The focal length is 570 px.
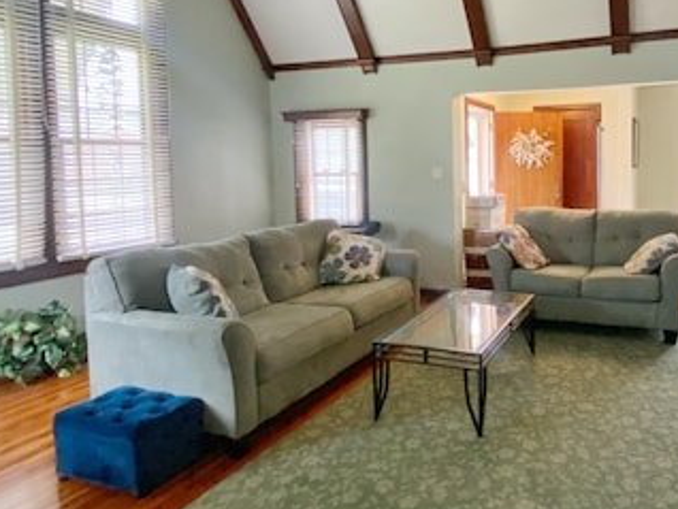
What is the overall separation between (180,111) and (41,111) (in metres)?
1.28

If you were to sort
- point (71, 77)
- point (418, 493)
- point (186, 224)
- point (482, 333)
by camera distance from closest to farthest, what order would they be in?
point (418, 493), point (482, 333), point (71, 77), point (186, 224)

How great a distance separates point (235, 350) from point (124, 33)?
10.8ft

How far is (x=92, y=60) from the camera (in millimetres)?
4746

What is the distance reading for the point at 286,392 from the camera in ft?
10.6

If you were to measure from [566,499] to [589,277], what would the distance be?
86.9 inches

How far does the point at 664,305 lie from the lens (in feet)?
12.5

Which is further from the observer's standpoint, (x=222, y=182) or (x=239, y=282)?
(x=222, y=182)

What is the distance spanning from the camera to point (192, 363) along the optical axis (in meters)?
2.99

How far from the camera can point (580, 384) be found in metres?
3.35

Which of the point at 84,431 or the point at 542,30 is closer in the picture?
the point at 84,431

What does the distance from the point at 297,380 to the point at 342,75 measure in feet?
12.7

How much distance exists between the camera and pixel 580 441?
2.71m

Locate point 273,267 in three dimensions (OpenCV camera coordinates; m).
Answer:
(-0.39, 0.07, 4.08)

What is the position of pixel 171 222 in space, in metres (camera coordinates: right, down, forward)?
(-1.42, -0.33, 5.58)

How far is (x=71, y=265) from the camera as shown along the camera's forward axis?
187 inches

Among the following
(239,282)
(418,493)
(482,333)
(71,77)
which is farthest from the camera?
(71,77)

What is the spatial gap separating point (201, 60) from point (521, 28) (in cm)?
307

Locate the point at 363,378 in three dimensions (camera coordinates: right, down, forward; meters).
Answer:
(0.21, 0.79, 3.89)

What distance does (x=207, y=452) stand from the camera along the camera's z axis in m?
3.11

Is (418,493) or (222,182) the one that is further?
(222,182)

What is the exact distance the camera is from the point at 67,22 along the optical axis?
4.53 m

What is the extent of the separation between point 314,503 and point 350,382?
4.38ft
